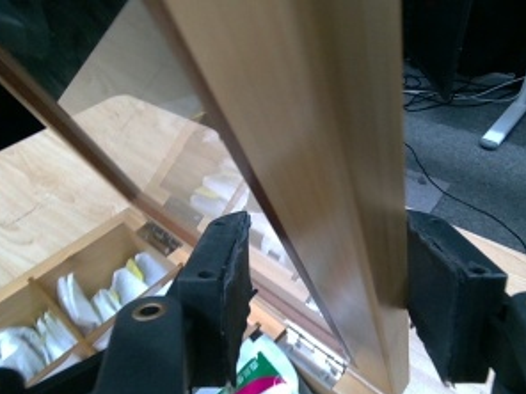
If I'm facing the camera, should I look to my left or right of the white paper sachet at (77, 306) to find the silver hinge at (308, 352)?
left

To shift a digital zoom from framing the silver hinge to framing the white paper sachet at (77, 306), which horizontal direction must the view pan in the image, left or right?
left

